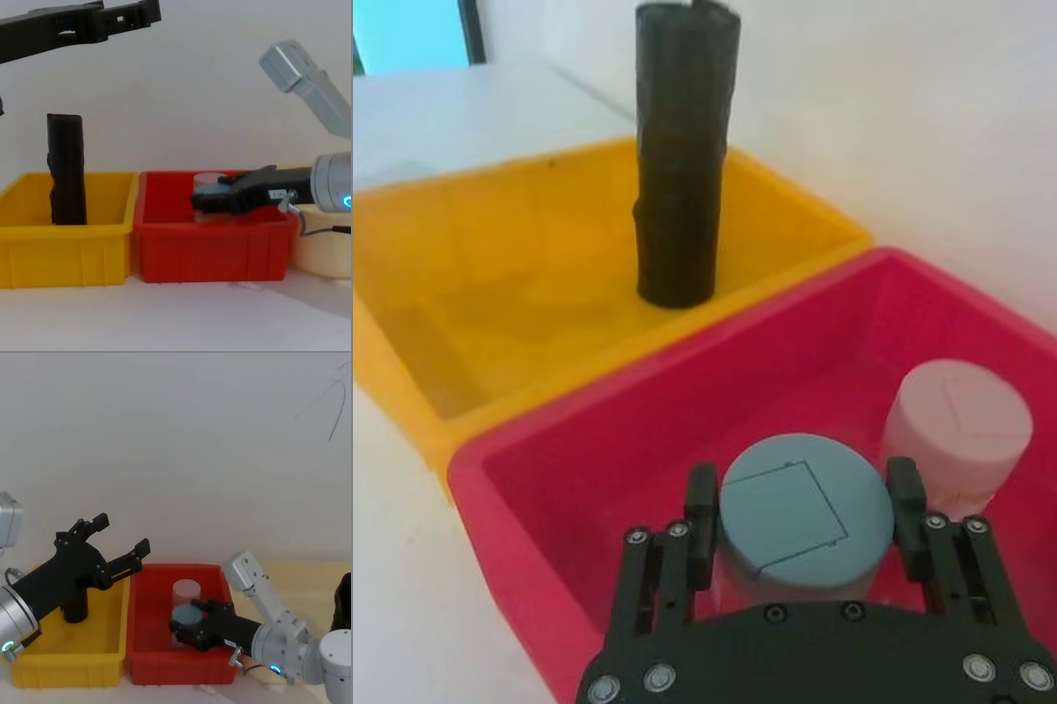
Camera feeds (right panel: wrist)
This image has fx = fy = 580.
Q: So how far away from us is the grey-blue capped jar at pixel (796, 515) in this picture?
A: 15.6 cm
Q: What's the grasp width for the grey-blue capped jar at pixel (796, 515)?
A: 4.7 cm
